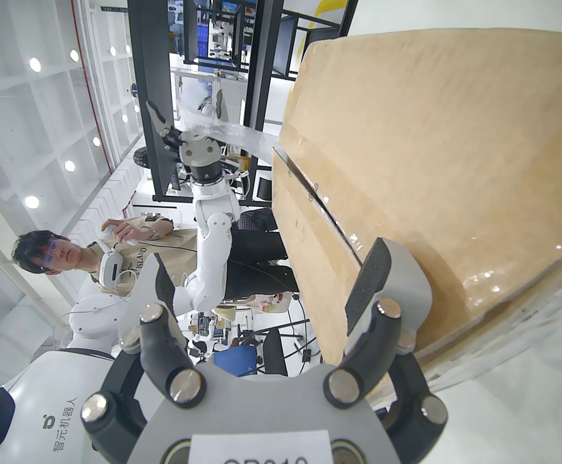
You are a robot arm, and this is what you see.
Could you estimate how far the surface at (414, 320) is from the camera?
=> Maybe 7.5cm.
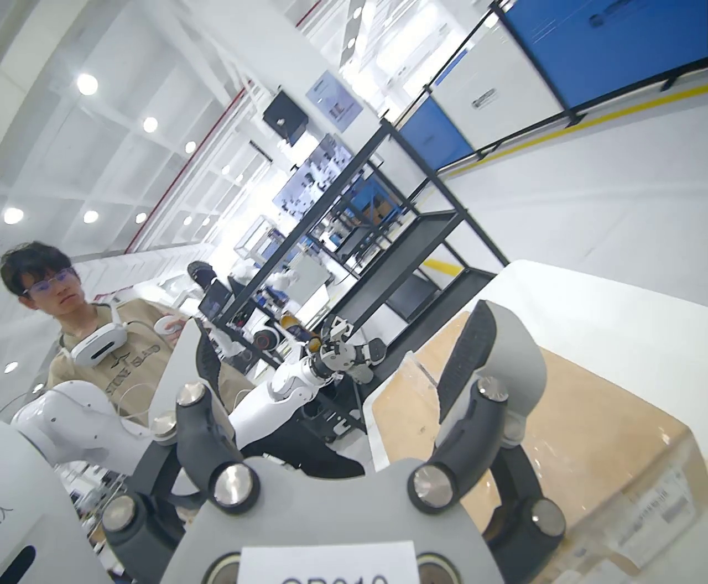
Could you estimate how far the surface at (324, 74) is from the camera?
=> Maybe 344.3cm.
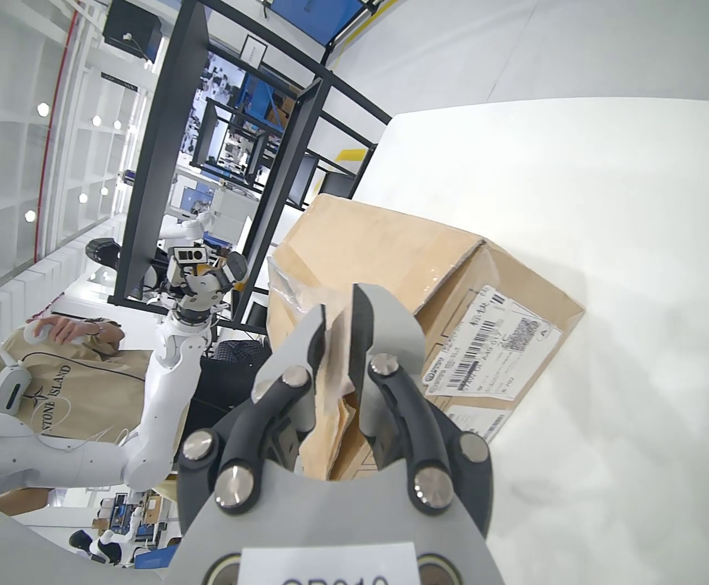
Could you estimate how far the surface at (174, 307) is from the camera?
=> Maybe 48.8cm.
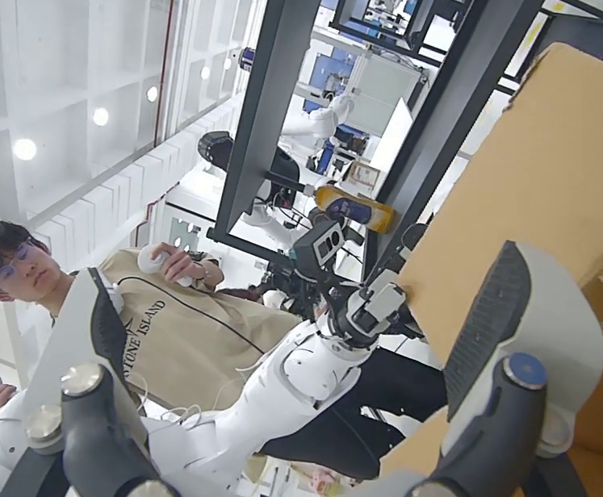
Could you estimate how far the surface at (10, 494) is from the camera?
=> Maybe 7.1cm.
